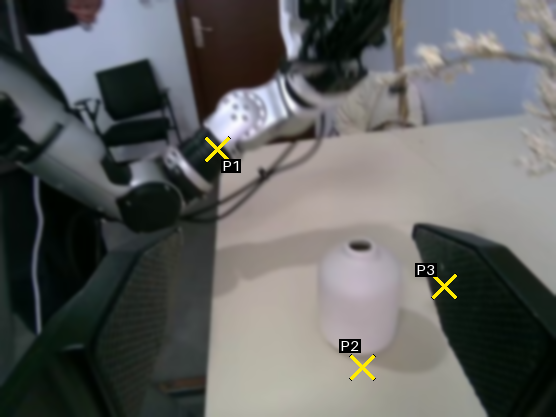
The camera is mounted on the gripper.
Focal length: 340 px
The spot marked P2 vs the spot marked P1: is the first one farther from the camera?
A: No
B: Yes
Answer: A
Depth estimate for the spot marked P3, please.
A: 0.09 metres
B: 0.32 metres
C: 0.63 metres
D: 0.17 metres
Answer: A
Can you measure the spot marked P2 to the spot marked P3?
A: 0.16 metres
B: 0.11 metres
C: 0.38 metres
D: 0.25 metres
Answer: D
